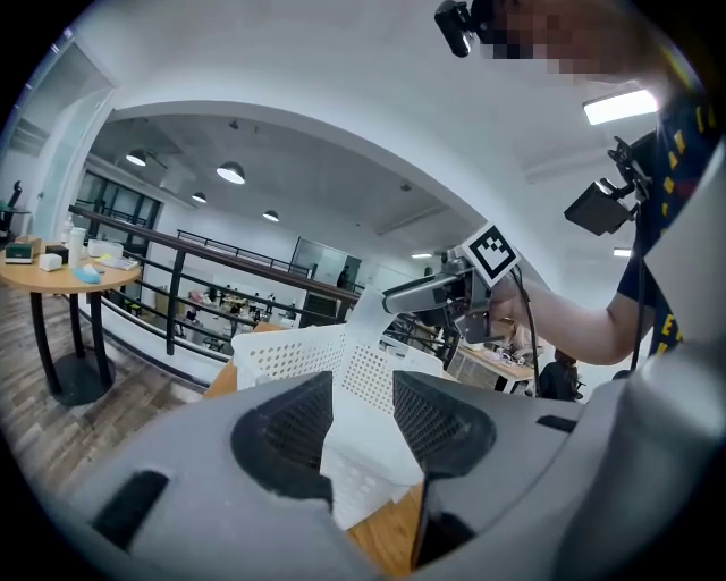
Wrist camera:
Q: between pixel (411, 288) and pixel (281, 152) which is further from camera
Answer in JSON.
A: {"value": "pixel (281, 152)"}
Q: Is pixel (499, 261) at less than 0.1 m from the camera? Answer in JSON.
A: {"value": false}
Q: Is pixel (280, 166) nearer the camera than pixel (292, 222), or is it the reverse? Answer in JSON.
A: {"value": "pixel (280, 166)"}
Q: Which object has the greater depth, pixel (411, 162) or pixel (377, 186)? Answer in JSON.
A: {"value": "pixel (377, 186)"}
